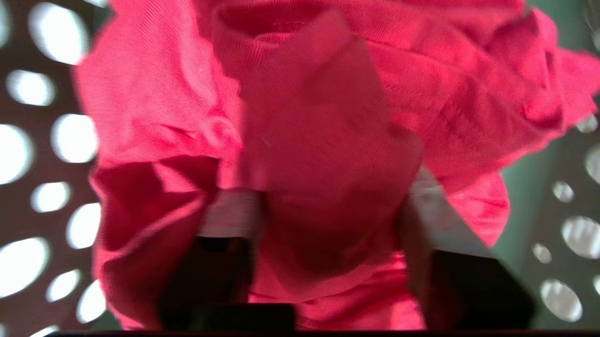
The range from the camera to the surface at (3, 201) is 14.8 cm.
